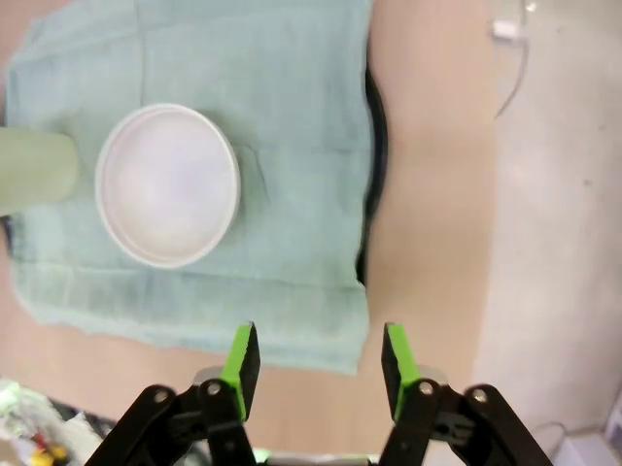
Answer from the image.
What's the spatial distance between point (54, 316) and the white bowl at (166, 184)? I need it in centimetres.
22.4 centimetres.
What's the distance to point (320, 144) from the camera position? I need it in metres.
0.254 metres.
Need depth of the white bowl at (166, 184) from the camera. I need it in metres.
0.261 metres.
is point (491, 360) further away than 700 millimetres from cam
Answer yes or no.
Yes.
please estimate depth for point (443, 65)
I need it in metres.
0.236 metres.
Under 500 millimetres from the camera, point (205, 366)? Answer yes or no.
Yes.
